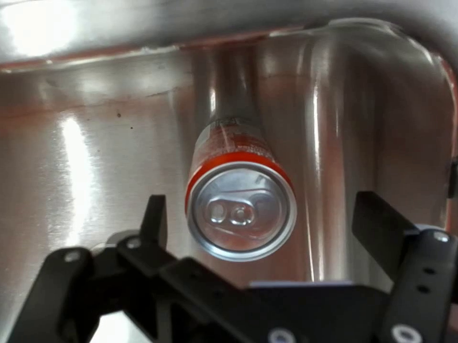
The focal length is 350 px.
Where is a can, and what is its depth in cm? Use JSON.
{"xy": [241, 206], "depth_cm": 16.7}
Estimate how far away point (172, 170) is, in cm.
26.9
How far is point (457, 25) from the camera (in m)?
0.129
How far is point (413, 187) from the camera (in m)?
0.189
